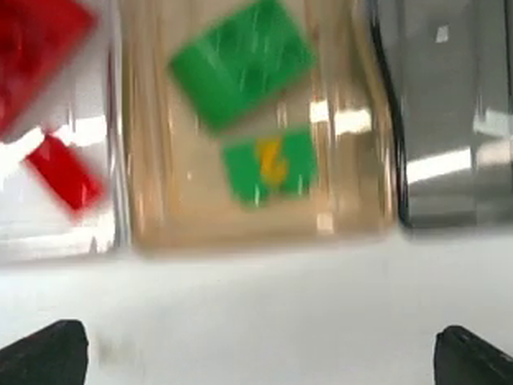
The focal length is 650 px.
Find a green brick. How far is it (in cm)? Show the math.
Position in the image: (255, 51)
Edges: (189, 96), (296, 25)
Span in the image = √((296 - 189)² + (96 - 25)²) = 128 px
Actual span ≈ 4.8 cm
Depth = focal length · actual span / span in the image = 650 · 4.8 / 128 = 24.4 cm
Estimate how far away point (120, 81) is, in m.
0.243
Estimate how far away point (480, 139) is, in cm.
26.2
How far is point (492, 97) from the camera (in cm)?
26.1
